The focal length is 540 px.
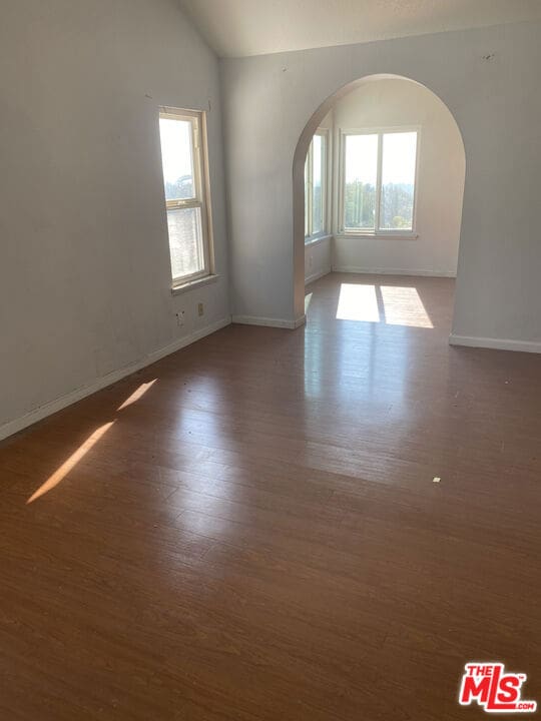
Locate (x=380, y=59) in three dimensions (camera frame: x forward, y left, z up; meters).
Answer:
(4.50, -0.91, 2.50)

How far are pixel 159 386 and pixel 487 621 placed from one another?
283cm

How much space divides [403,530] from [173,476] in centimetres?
119

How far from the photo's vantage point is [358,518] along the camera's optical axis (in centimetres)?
249

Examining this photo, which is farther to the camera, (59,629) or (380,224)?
(380,224)

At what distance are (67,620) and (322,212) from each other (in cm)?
730

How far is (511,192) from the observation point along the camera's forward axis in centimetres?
445

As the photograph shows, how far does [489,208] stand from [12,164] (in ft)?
11.9

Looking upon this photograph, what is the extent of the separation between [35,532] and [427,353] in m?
3.44

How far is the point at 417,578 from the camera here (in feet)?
6.93

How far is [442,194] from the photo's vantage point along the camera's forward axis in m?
7.81

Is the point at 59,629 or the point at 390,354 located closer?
the point at 59,629

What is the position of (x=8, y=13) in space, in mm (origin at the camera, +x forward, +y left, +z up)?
(3021, 1457, 1930)

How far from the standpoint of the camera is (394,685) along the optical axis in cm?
167

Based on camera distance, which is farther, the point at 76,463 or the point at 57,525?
the point at 76,463

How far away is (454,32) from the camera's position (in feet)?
13.9

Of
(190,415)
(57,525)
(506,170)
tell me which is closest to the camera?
(57,525)

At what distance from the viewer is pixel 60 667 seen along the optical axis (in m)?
1.75

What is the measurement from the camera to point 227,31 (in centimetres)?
466

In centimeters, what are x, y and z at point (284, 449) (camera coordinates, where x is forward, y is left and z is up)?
(312, -8, -51)

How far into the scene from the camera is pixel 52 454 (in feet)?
10.2

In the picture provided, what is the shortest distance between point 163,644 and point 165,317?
326 cm

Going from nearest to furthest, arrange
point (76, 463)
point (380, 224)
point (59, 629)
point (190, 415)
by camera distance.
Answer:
point (59, 629) → point (76, 463) → point (190, 415) → point (380, 224)
